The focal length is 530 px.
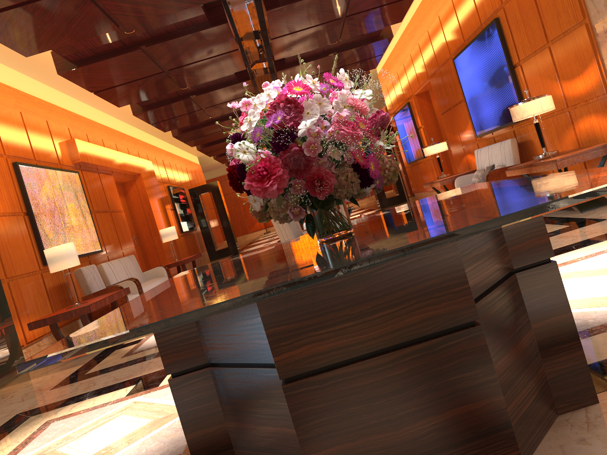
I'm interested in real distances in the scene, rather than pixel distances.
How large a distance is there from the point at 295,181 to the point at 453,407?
85cm

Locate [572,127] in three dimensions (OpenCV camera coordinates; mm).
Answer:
(3198, -936, 6235)

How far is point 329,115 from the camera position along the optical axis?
1793 mm

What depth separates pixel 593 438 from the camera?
153cm

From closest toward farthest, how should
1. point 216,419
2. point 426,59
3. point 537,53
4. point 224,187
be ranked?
point 216,419, point 537,53, point 426,59, point 224,187

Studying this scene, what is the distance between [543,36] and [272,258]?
226 inches

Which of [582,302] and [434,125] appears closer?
[582,302]

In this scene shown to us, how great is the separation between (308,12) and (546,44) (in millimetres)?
2960

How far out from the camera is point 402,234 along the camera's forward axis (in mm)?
1381

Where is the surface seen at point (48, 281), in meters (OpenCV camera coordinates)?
(-3.44, 1.01, 7.08)

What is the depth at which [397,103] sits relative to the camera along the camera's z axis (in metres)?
14.3

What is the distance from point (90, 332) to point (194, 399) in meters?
0.51

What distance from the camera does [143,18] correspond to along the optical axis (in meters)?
5.57

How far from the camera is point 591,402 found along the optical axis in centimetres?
171

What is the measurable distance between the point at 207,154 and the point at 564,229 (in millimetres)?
12989

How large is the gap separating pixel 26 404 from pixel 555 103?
6437mm

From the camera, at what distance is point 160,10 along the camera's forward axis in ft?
18.1

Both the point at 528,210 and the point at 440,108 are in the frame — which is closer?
the point at 528,210

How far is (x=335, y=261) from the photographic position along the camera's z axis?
4.10 feet

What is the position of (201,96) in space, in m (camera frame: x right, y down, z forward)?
(-1.82, -1.97, 9.37)

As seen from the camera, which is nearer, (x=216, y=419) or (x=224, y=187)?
(x=216, y=419)

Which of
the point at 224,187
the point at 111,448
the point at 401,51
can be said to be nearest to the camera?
the point at 111,448

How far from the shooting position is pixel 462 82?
29.9ft
